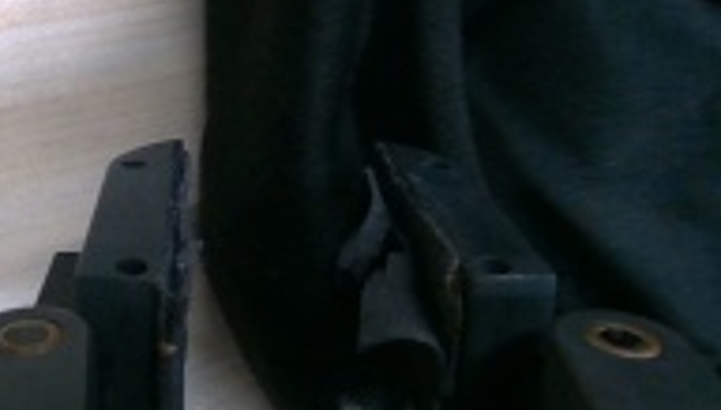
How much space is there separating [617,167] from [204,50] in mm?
75

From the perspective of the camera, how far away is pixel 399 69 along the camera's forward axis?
0.120 m

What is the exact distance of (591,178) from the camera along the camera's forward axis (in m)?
0.151

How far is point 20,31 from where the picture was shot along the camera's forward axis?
0.115 m

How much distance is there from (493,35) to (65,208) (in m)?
0.080

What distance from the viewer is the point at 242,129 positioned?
108 mm

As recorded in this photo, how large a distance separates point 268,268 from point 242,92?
24 mm

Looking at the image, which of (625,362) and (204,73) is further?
(204,73)

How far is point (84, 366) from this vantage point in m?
0.064

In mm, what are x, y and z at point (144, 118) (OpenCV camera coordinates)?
(-34, -13, 123)

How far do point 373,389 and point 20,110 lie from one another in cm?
6.6

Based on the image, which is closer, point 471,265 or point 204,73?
point 471,265

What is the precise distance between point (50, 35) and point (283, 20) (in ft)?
0.132

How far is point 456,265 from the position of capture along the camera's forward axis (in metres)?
0.082

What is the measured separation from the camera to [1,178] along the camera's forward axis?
0.374ft

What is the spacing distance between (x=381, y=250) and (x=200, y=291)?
3.5 centimetres

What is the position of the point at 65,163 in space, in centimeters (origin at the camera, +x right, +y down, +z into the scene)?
(-4.5, -0.6, 11.9)

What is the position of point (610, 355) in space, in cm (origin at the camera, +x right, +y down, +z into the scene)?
(2.0, 1.2, 7.4)

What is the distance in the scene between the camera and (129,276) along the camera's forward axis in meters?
0.072

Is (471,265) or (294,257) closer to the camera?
(471,265)

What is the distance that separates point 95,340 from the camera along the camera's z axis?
2.69 inches
